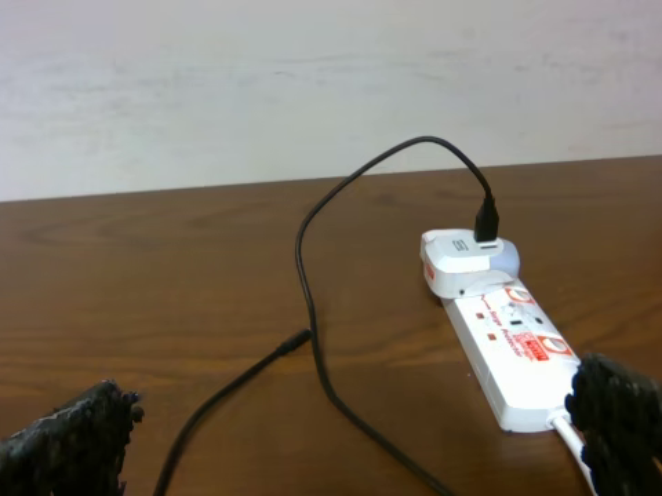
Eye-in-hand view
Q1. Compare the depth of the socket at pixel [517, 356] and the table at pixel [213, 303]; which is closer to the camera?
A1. the socket

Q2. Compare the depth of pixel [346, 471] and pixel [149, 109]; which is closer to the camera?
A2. pixel [346, 471]

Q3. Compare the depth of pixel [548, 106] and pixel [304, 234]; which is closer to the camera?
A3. pixel [304, 234]

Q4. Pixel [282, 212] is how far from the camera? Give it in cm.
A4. 52.7 cm

